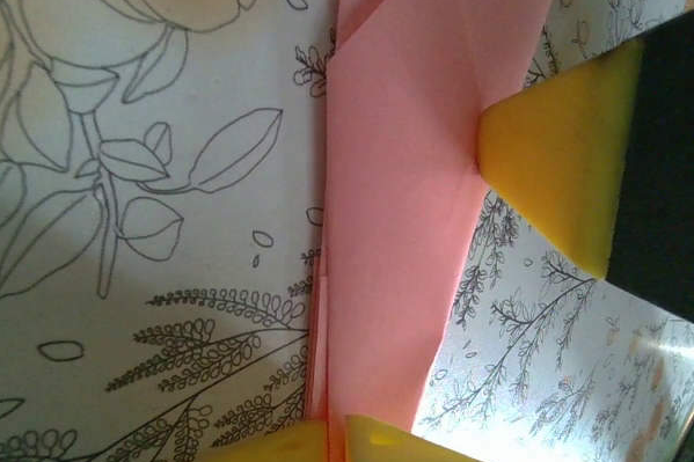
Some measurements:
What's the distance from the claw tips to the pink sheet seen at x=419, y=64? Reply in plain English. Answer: The pink sheet sits 3.1 inches from the gripper's fingertips.
